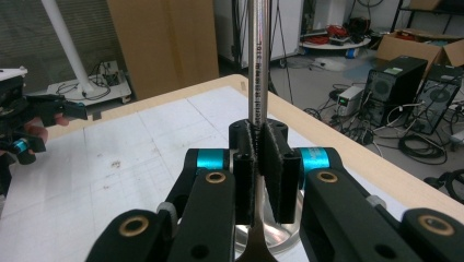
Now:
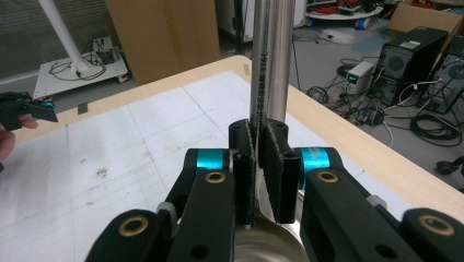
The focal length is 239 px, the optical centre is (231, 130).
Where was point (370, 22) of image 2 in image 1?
[359, 52]
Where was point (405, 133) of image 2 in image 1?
[394, 152]
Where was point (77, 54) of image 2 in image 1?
[84, 75]
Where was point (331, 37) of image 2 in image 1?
[323, 65]
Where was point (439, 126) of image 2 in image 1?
[425, 145]
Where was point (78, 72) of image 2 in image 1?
[84, 93]
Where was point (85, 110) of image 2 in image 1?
[99, 117]
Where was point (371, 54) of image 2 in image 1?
[360, 80]
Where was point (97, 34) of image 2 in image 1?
[104, 58]
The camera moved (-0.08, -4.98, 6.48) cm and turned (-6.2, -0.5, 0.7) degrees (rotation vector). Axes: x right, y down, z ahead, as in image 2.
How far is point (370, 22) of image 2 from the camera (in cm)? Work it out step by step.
Match in image 1: (359, 52)
Lens distortion: small
With the camera's turn undone = (359, 52) rotated by (6.2, 0.5, -0.7) degrees = (366, 20)
Parallax in x = 366 - 370 = -4 px, too small to triangulate
Depth: about 252.9 cm
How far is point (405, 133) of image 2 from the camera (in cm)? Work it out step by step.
Match in image 1: (394, 152)
Lens distortion: small
With the camera's turn undone = (394, 152) rotated by (6.2, 0.5, -0.7) degrees = (397, 124)
Parallax in y = 124 - 133 = -9 px, too small to triangulate
Depth: about 130.1 cm
